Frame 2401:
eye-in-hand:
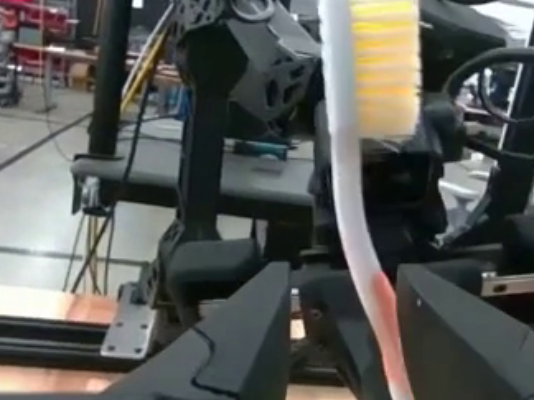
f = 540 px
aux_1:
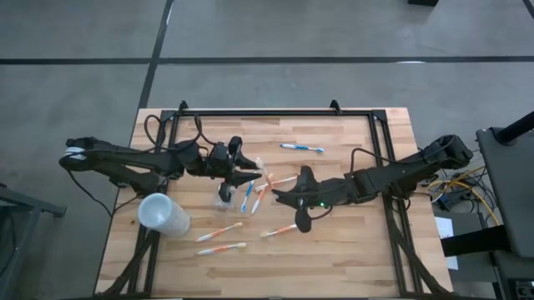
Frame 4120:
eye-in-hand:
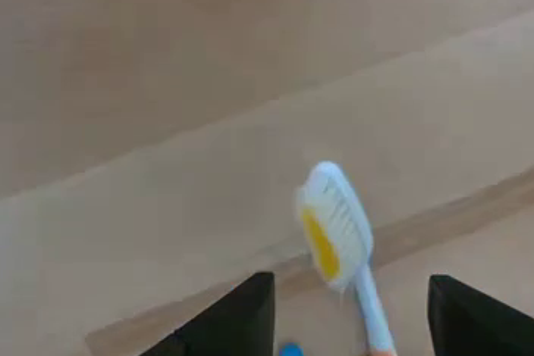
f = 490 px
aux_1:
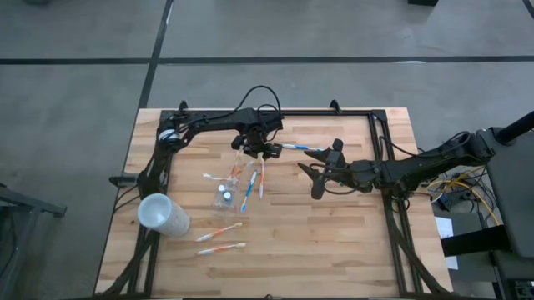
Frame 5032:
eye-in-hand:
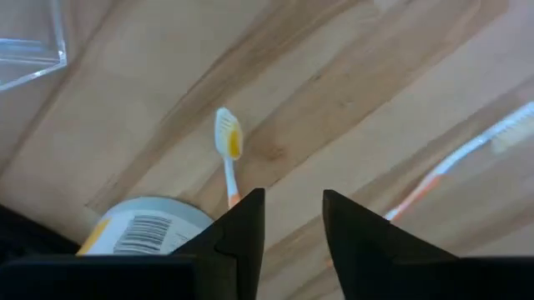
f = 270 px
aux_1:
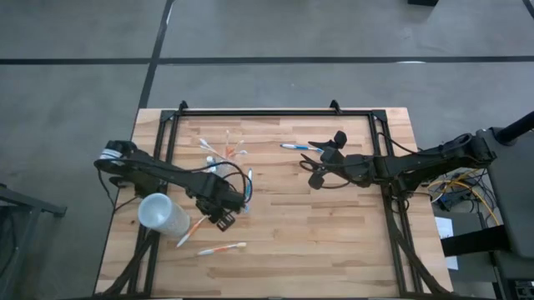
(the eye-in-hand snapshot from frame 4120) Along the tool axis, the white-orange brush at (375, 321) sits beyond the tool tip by 1.3 inches.
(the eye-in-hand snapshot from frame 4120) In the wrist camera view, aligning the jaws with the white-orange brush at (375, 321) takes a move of 0.4 inches right and 1.2 inches down.
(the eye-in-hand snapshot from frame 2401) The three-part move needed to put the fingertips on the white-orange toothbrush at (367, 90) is 0.1 inches right, 1.6 inches up and 0.0 inches forward.
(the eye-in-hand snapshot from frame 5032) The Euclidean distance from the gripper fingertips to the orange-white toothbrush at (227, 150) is 3.0 inches.
